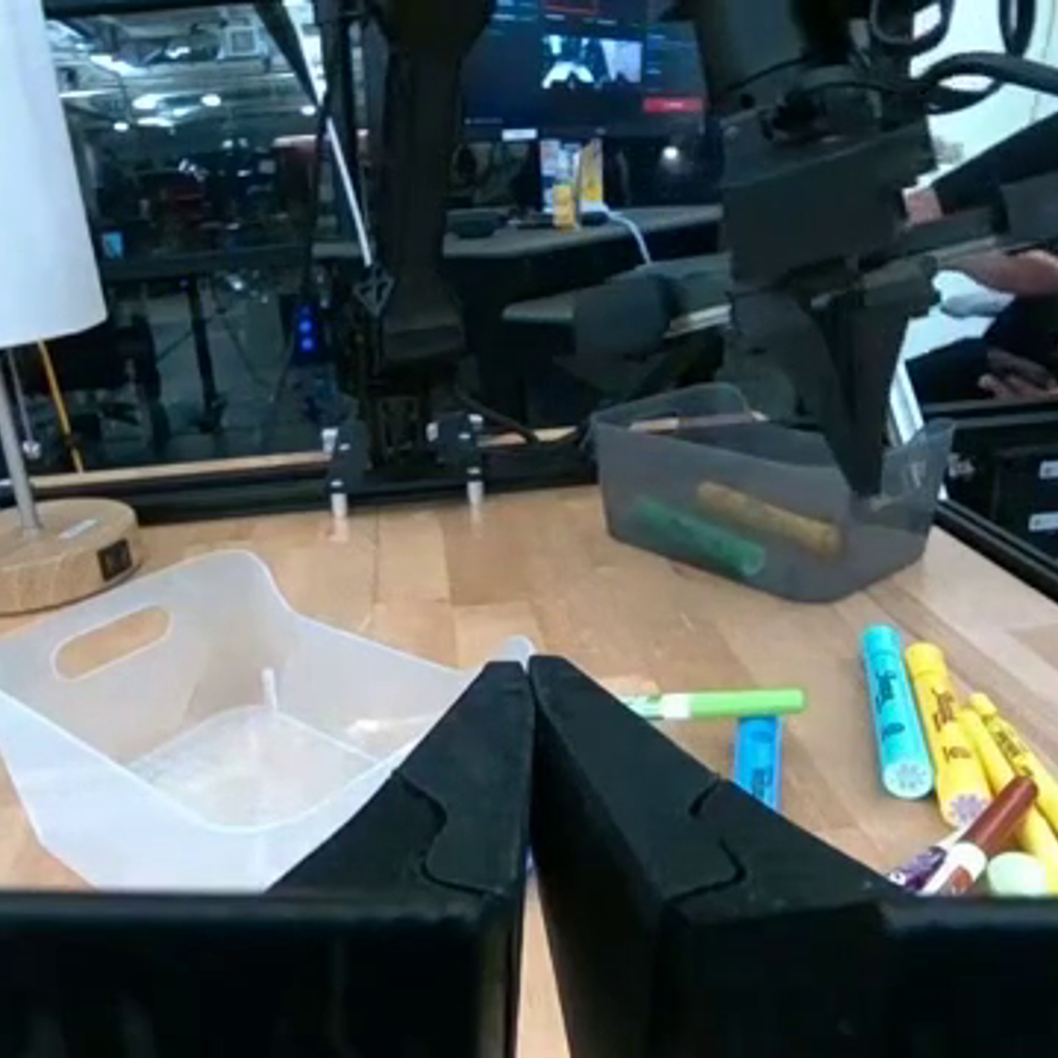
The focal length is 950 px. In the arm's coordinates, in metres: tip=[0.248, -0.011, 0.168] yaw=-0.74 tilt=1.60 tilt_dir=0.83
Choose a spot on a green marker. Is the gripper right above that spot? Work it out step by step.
Green marker: pixel (724, 703)
Spot straight below the gripper: below the image
Error right in the image ≈ 0.100 m
Error up in the image ≈ 0.272 m
Image right, in the arm's axes = (cos(yaw), sin(yaw)) = (cos(-0.74), sin(-0.74)) = (0.738, -0.674)
Image up, in the arm's axes = (-sin(yaw), cos(yaw)) = (0.674, 0.738)
Move = error right · image right + error up · image up = 0.100 · (0.738, -0.674) + 0.272 · (0.674, 0.738) = (0.257, 0.133) m
New position = tip + move = (0.248, -0.011) + (0.257, 0.133) = (0.505, 0.122) m
Length of the move = √(0.257² + 0.133²) = 0.289 m
Lined up (within 0.02 m)? 0.289 ≥ 0.02, so no
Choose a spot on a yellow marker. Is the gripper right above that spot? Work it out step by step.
Yellow marker: pixel (953, 762)
Spot straight below the gripper: below the image
Error right in the image ≈ 0.181 m
Error up in the image ≈ 0.233 m
Image right, in the arm's axes = (cos(yaw), sin(yaw)) = (cos(-0.74), sin(-0.74)) = (0.738, -0.674)
Image up, in the arm's axes = (-sin(yaw), cos(yaw)) = (0.674, 0.738)
Move = error right · image right + error up · image up = 0.181 · (0.738, -0.674) + 0.233 · (0.674, 0.738) = (0.291, 0.050) m
New position = tip + move = (0.248, -0.011) + (0.291, 0.050) = (0.539, 0.039) m
Length of the move = √(0.291² + 0.050²) = 0.295 m
Lined up (within 0.02 m)? 0.295 ≥ 0.02, so no
